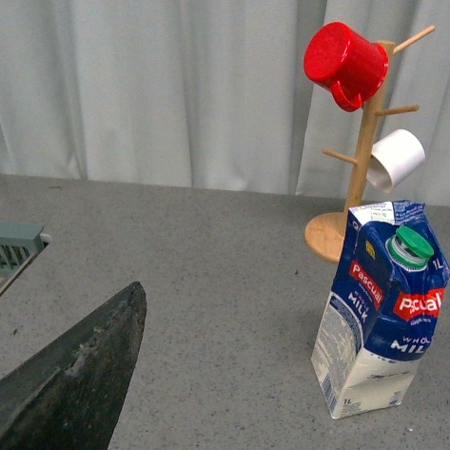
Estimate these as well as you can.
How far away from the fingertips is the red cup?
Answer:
356 mm
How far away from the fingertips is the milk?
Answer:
192 mm
